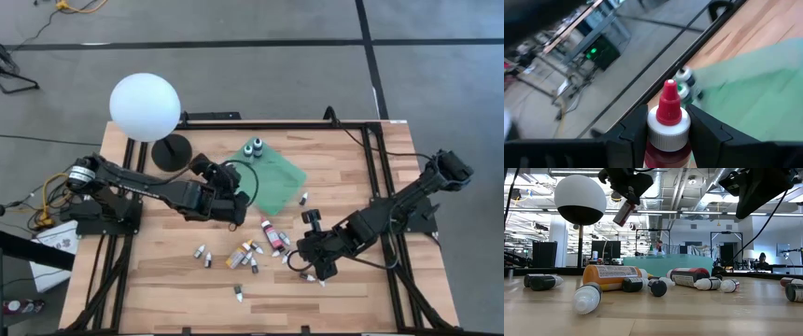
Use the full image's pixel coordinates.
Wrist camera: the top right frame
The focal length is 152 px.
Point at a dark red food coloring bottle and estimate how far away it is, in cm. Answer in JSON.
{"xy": [667, 122], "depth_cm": 8.6}
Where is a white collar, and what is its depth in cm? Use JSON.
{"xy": [667, 133], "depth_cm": 8.3}
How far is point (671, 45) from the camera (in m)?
2.072
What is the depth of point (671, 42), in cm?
210.2
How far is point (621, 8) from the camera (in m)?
4.306
